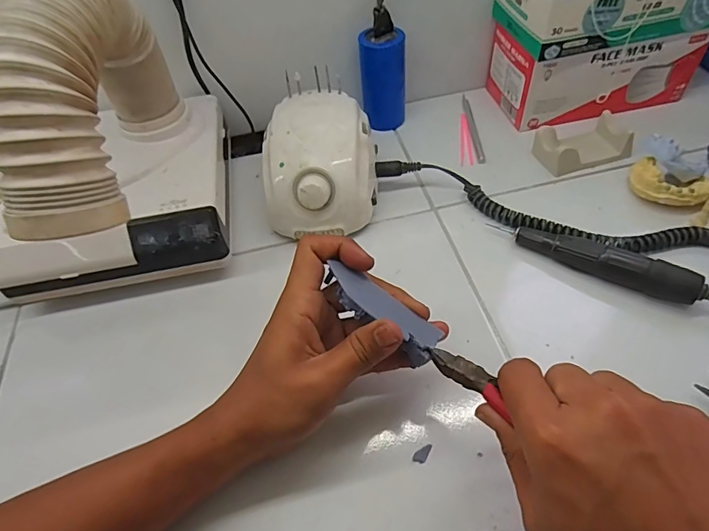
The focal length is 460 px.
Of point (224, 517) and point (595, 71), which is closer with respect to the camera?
point (224, 517)

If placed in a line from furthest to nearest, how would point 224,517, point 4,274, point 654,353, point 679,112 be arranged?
point 679,112
point 4,274
point 654,353
point 224,517

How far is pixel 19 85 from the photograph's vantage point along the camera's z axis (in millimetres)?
232

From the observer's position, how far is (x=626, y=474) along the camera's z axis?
187 mm

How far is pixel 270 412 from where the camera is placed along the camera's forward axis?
0.273 m

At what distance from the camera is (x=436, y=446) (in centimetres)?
31.7

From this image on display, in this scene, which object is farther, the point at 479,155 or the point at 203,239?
the point at 479,155

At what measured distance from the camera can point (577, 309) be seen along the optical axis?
37.3 centimetres

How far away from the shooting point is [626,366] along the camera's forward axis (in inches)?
13.31

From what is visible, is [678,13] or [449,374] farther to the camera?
[678,13]

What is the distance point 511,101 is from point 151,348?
47.1 centimetres

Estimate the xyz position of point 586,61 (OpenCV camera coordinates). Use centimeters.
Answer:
(23.6, -20.8, 47.0)

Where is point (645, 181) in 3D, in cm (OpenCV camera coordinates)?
(27.1, -7.8, 42.6)

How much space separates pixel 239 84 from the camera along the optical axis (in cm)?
48.2

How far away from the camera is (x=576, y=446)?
196 mm

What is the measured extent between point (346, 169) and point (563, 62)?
9.97 inches

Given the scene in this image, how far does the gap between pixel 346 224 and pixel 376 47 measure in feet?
0.660

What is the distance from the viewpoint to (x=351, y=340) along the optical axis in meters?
0.295

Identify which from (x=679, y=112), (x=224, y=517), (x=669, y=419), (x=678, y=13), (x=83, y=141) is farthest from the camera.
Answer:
(x=679, y=112)

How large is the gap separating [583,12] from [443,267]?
26.6cm

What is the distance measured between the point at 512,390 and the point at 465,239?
0.704 ft

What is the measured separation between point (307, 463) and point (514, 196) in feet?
1.022

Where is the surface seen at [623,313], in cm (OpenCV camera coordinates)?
(21.7, 3.9, 36.6)
